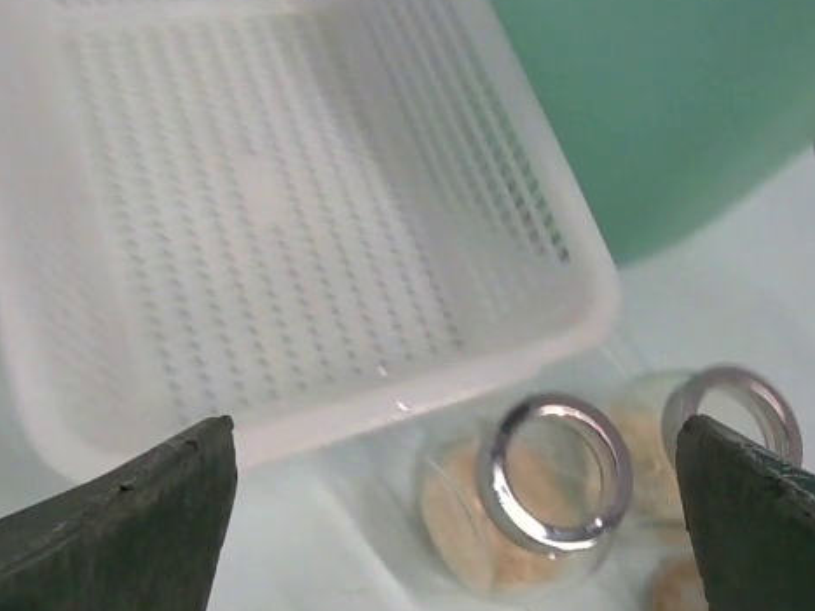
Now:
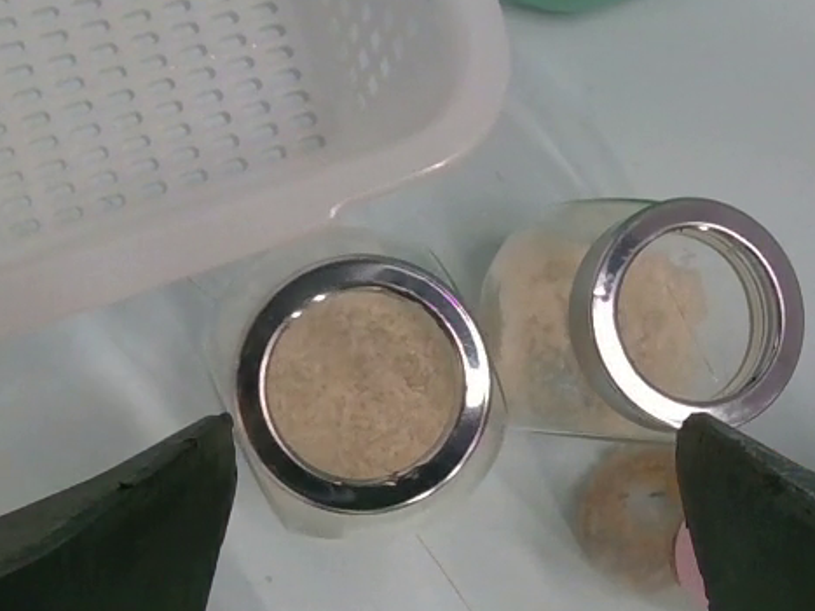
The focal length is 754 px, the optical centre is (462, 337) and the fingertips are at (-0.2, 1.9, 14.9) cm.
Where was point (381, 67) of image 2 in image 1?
[516, 295]
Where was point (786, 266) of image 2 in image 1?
[788, 410]
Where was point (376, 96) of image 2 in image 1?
[508, 313]
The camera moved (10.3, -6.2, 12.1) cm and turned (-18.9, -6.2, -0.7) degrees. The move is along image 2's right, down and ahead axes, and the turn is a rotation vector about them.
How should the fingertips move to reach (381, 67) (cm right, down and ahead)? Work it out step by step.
In image 1: (516, 295)
Lens distortion: small
Without the rotation = (516, 295) rotated by (18.9, 6.2, 0.7) degrees = (609, 29)
Parallax in x = 609 - 381 = 228 px
Pixels from centre = 609 - 462 = 147 px
Depth = (focal length * move right - pixels from centre * move ahead) / parallax = (754 * 10.3 - 147 * 12.1) / 228 = (7766.2 - 1778.7) / 228 = 5987.5 / 228 = 26.3 cm
Right of the camera = (x - centre x) * depth / focal length = (381 - 462) * 26.3 / 754 = -2.8 cm
Down from the camera = (y - centre y) * depth / focal length = (67 - 337) * 26.3 / 754 = -9.4 cm
Offset = (right, down, depth) - fingertips = (-2.8, -9.4, 26.3) - (-0.2, 1.9, 14.9) = (-2.6, -11.3, 11.4) cm
If I closed now, would that point be between the fingertips? no
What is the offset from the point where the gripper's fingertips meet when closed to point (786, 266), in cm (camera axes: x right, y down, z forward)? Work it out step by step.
In image 1: (788, 410)
Lens distortion: small
Without the rotation = (788, 410) rotated by (18.9, 6.2, 0.7) degrees = (900, 159)
Parallax in x = 900 - 786 = 114 px
Pixels from centre = 900 - 462 = 438 px
Depth = (focal length * move right - pixels from centre * move ahead) / parallax = (754 * 10.3 - 438 * 12.1) / 114 = (7766.2 - 5299.8) / 114 = 2466.4 / 114 = 21.6 cm
Right of the camera = (x - centre x) * depth / focal length = (786 - 462) * 21.6 / 754 = 9.3 cm
Down from the camera = (y - centre y) * depth / focal length = (266 - 337) * 21.6 / 754 = -2.0 cm
Offset = (right, down, depth) - fingertips = (9.3, -2.0, 21.6) - (-0.2, 1.9, 14.9) = (9.5, -3.9, 6.7) cm
If I closed now, would that point be between the fingertips? no
